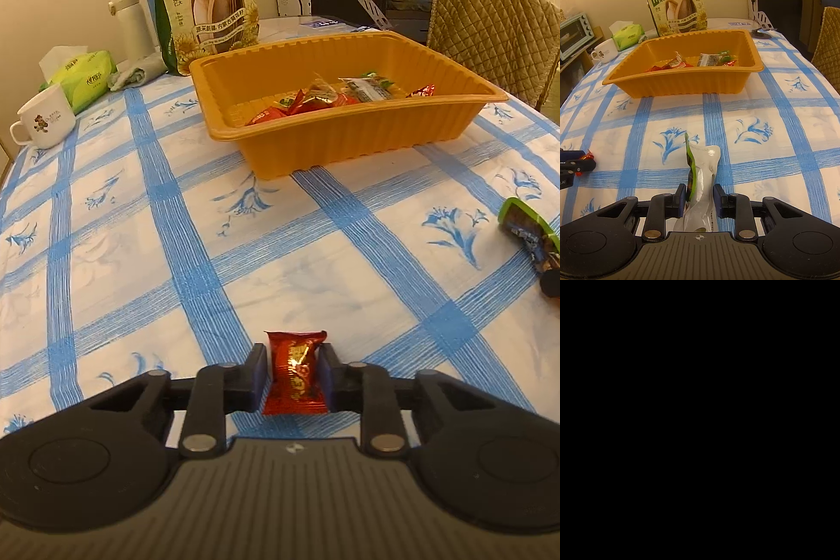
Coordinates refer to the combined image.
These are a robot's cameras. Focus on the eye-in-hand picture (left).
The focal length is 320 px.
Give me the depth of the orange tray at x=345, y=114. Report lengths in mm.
Estimated at 194 mm.
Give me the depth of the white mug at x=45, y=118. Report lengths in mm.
Estimated at 338 mm.
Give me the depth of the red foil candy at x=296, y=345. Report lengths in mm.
Estimated at 149 mm.
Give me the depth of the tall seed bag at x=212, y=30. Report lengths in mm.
Estimated at 405 mm.
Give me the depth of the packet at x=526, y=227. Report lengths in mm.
Estimated at 172 mm.
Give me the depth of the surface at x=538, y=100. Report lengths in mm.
Estimated at 570 mm.
